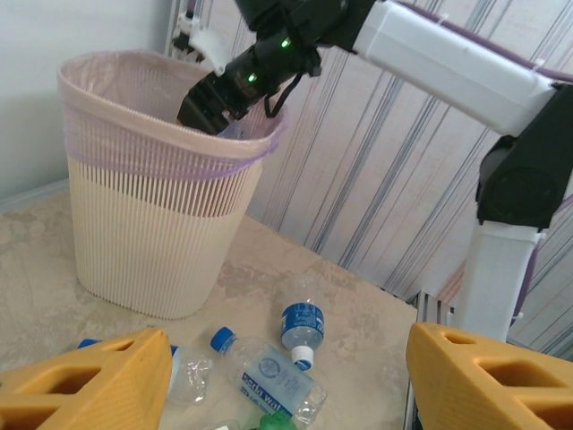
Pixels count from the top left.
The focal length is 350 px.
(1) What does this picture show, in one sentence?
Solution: It shows a robot arm reaching into a lined, cream-coloured bin while plastic bottles lie on the surface nearby.
(2) Judge whether pixel <295, 248> lies more than 40 centimeters away from the camera. Answer yes or no.
Solution: Yes
(3) How far is the bin @ <152, 197> from pixel <516, 133>?
Solution: Measured in 3D, the distance from the bin @ <152, 197> to pixel <516, 133> is 37.4 centimeters.
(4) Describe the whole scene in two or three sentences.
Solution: A cream ribbed bin with a thin purplish liner stands on a mottled beige surface, with several clear plastic bottles lying in front of it. A white and black robot arm reaches over the bin's rim with its dark end inside. Behind them are a plain pale wall and a striped backdrop, and two orange-yellow gripper fingers show at the bottom edges.
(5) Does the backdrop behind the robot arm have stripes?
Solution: Yes, it does.
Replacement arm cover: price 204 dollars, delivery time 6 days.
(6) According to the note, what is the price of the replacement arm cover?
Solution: 204 dollars
